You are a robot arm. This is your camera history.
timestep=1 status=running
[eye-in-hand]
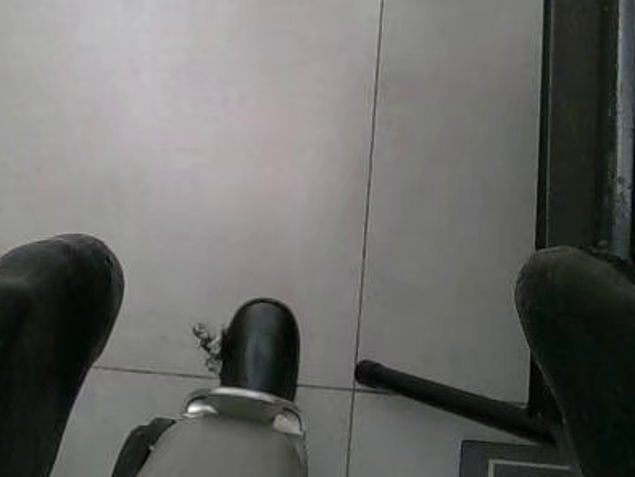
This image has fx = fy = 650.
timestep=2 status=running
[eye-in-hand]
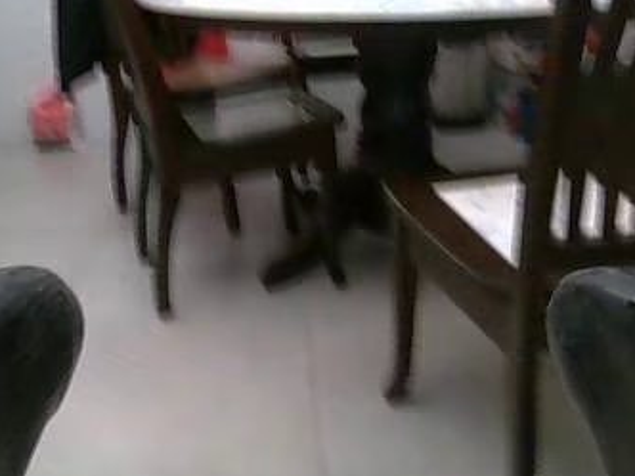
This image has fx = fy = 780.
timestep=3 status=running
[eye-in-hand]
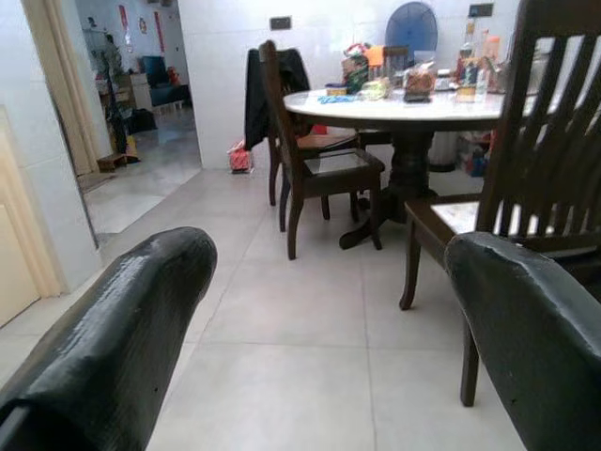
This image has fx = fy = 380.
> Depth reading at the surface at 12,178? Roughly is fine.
I'd say 127cm.
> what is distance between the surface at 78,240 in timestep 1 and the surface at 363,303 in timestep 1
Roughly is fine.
56cm
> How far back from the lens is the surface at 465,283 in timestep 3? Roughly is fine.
Maybe 10cm.
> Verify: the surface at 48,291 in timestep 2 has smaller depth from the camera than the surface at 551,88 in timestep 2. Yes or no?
yes
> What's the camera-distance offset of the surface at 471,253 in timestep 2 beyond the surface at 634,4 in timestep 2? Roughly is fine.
29cm.
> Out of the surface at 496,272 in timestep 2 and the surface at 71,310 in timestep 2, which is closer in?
That would be the surface at 71,310 in timestep 2.
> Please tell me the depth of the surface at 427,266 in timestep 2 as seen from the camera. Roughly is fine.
Its depth is about 114cm.
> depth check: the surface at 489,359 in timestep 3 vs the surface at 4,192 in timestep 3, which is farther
It's the surface at 4,192 in timestep 3.
